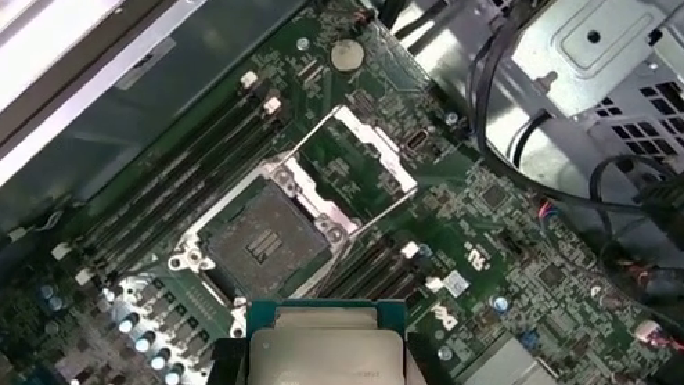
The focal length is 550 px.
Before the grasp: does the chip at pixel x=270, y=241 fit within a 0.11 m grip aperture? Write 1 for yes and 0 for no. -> 1
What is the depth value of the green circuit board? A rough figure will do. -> 0.33 m
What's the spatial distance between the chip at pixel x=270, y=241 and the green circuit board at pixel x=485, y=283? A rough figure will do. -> 0.13 m
